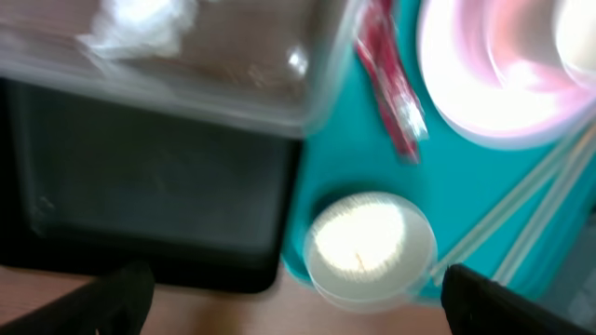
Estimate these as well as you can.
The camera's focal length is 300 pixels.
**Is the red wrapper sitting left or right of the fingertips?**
right

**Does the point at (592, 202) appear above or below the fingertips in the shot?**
Above

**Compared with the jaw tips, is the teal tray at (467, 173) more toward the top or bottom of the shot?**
Top

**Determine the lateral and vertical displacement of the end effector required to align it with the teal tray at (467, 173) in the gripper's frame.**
Right 6.7 inches, down 2.6 inches

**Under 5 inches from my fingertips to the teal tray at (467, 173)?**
No

